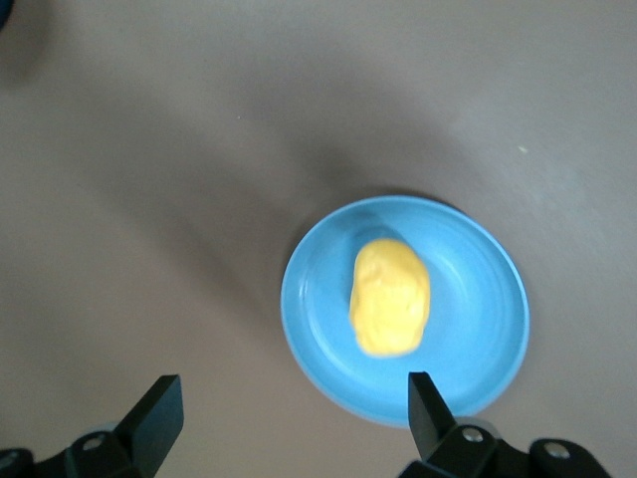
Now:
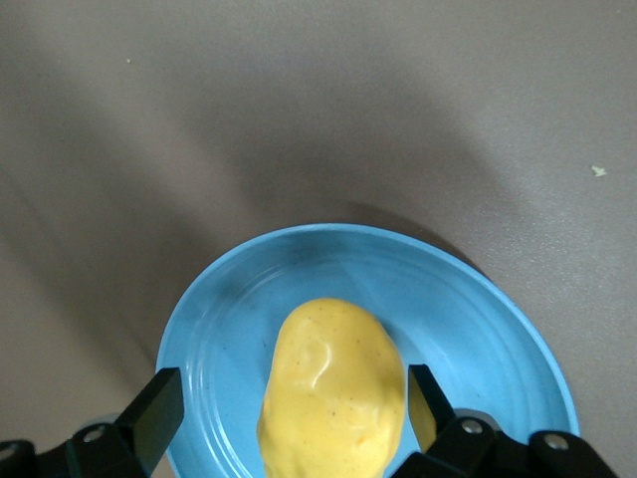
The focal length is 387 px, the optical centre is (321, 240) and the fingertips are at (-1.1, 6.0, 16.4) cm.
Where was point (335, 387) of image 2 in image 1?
[391, 282]
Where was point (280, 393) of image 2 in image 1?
[362, 290]
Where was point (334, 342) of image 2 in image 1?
[387, 260]
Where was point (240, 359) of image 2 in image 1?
[328, 288]
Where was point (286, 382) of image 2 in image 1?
[364, 283]
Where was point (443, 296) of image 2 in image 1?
[445, 231]
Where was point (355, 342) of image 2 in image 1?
[399, 259]
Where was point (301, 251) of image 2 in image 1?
[359, 216]
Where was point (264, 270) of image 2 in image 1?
[338, 231]
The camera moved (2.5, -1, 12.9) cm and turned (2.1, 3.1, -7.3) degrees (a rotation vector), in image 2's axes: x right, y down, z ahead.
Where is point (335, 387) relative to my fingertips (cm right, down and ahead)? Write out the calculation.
In image 1: (391, 282)
Lens distortion: small
Without the rotation = (391, 282) rotated by (-2.1, -3.1, 7.3) degrees = (363, 303)
Parallax in y = 303 - 387 = -84 px
Pixels from centre = 303 - 240 = 63 px
Depth = (focal length × move down - pixels from centre × move ahead) / parallax = (387 × (-1) - 63 × 12.9) / (-84) = (-387 - 812.7) / (-84) = -1199.7 / (-84) = 14.3 cm
Right of the camera = (x - centre x) × depth / focal length = (335 - 321) × 14.3 / 387 = 0.5 cm
Down from the camera = (y - centre y) × depth / focal length = (387 - 240) × 14.3 / 387 = 5.4 cm
From the fingertips = (right, down, depth) - fingertips = (0.5, 5.4, 14.3) - (-1.1, 6.0, 16.4) = (1.6, -0.6, -2.1) cm
Is that point where the fingertips would close? yes
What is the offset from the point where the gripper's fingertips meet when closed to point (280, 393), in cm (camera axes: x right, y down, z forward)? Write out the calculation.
In image 1: (362, 290)
Lens distortion: small
Without the rotation = (362, 290) rotated by (-2.1, -3.1, 7.3) degrees = (334, 308)
Parallax in y = 308 - 393 = -85 px
Pixels from centre = 308 - 240 = 68 px
Depth = (focal length × move down - pixels from centre × move ahead) / parallax = (387 × (-1) - 68 × 12.9) / (-85) = (-387 - 877.2) / (-85) = -1264.2 / (-85) = 14.9 cm
Right of the camera = (x - centre x) × depth / focal length = (280 - 321) × 14.9 / 387 = -1.6 cm
Down from the camera = (y - centre y) × depth / focal length = (393 - 240) × 14.9 / 387 = 5.9 cm
From the fingertips = (right, down, depth) - fingertips = (-1.6, 5.9, 14.9) - (-1.1, 6.0, 16.4) = (-0.5, -0.1, -1.5) cm
Is that point where the fingertips would close? yes
